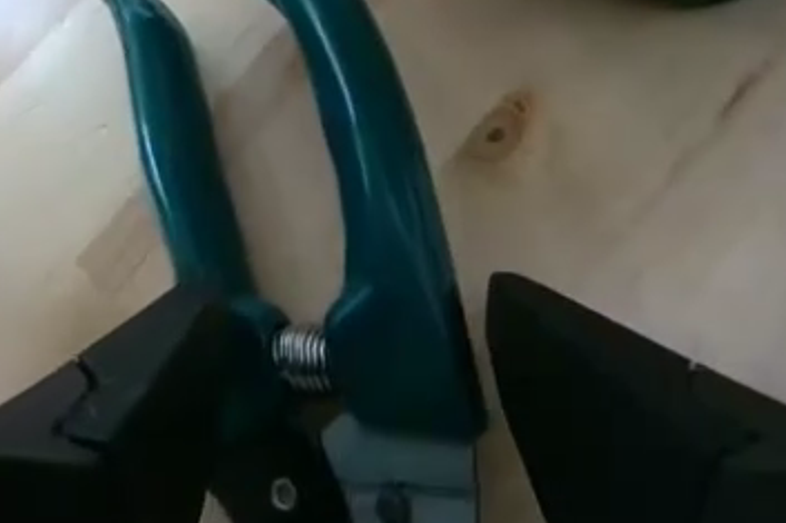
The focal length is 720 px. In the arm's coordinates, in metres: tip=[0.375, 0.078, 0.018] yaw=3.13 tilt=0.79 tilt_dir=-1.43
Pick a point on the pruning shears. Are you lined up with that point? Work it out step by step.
Pruning shears: at (384, 214)
Where the gripper would land if lowered straight down: (362, 301)
Gap right in the image ≈ 0.005 m
Gap up in the image ≈ 0.006 m
Image right, in the arm's axes = (cos(yaw), sin(yaw)) = (cos(3.13), sin(3.13)) = (-1.000, 0.012)
Image up, in the arm's axes = (-sin(yaw), cos(yaw)) = (-0.012, -1.000)
Move = gap right * image right + gap up * image up = 0.005 * (-1.000, 0.012) + 0.006 * (-0.012, -1.000) = (-0.005, -0.006) m
New position = tip + move = (0.375, 0.078) + (-0.005, -0.006) = (0.370, 0.072) m
Length of the move = sqrt((-0.005)^2 + (-0.006)^2) = 0.008 m
Lined up (within 0.02 m)? 0.008 < 0.02, so yes
